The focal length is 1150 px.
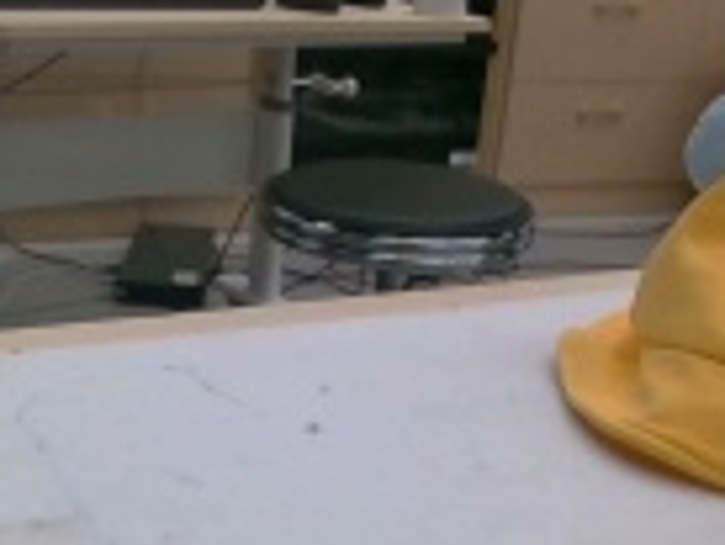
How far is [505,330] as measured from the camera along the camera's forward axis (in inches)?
19.64

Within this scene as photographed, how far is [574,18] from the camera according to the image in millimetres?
3003

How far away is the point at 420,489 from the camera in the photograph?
35.7 cm

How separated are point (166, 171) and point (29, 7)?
1.939 ft

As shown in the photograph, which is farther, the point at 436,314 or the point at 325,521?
the point at 436,314

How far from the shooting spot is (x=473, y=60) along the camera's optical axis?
2.96 metres

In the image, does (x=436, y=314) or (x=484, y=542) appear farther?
(x=436, y=314)

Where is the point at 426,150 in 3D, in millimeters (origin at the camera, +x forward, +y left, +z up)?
(2944, -152, 300)

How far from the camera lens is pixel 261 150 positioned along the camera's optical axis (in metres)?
2.05

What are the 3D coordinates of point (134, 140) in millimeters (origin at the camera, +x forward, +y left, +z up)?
(2004, 400, 229)

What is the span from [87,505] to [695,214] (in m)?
0.24

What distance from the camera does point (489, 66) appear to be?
297.1 cm

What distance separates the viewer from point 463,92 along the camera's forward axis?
2975 mm

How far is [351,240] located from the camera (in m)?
1.24

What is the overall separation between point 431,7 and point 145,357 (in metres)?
1.43

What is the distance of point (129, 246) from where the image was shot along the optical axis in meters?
2.57

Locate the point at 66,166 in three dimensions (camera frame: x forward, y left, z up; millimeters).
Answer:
(1947, 509, 180)

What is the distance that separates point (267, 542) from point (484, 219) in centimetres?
100.4

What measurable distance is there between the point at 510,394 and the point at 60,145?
1625 mm

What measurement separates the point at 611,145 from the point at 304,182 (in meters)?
1.94
